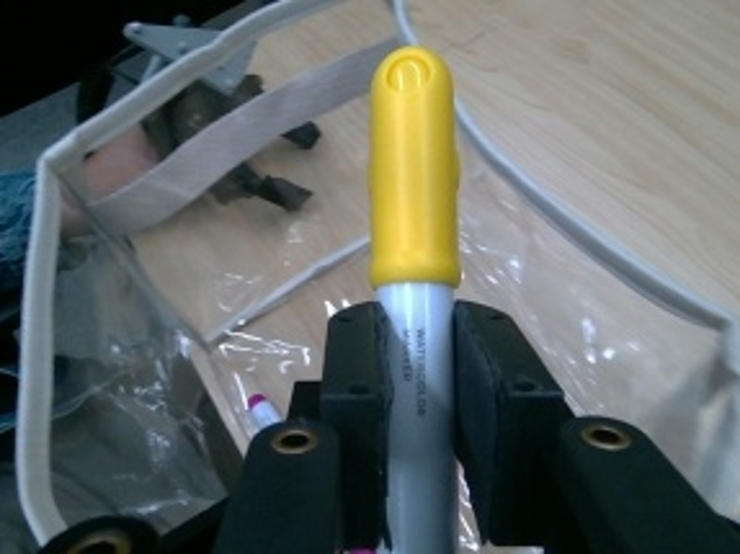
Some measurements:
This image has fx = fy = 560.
- Any idea how wide the yellow-capped marker is? Roughly is fine.
- 2 cm.
- Along the viewing direction, how far away is the yellow-capped marker?
A. 11 cm
B. 6 cm
C. 8 cm
D. 16 cm
- A
